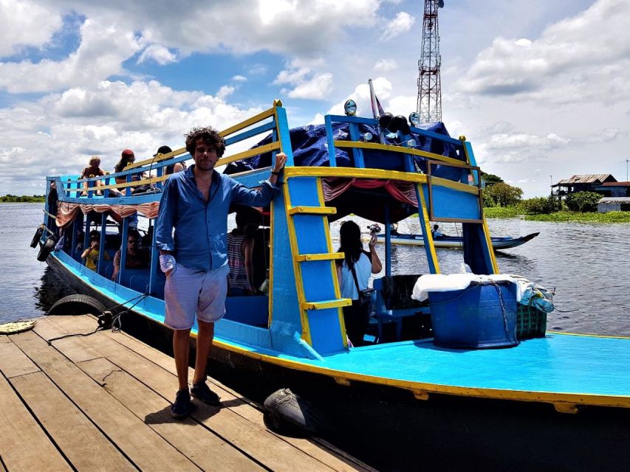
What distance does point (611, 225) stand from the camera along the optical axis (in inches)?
1647

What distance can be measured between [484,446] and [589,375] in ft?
2.88

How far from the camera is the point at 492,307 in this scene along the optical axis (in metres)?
3.97

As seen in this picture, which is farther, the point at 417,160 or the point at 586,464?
the point at 417,160

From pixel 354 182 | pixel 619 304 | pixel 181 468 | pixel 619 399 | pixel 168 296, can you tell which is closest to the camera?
pixel 619 399

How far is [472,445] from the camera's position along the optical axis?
304cm

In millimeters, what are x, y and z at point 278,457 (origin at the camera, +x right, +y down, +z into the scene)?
(-250, 1531, 3230)

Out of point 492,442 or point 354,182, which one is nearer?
point 492,442

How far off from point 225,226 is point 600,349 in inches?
131

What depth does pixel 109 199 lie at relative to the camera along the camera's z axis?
840 cm

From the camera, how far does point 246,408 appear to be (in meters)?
3.98

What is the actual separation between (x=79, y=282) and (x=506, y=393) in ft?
33.4

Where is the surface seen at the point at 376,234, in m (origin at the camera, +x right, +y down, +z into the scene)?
(0.71, -0.02, 5.39)

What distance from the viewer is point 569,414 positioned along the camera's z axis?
276 cm

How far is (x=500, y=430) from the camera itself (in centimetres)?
295

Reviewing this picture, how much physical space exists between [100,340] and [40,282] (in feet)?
47.2

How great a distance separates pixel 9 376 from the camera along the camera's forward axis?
4703 mm

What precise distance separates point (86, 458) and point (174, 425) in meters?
0.65

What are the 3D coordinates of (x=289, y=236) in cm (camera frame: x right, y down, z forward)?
(-23, 0, 416)

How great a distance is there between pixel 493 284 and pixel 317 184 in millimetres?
1766

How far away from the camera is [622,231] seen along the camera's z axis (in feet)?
116

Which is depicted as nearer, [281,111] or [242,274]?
[281,111]

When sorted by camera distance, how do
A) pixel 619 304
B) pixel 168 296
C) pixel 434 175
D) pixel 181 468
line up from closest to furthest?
pixel 181 468, pixel 168 296, pixel 434 175, pixel 619 304
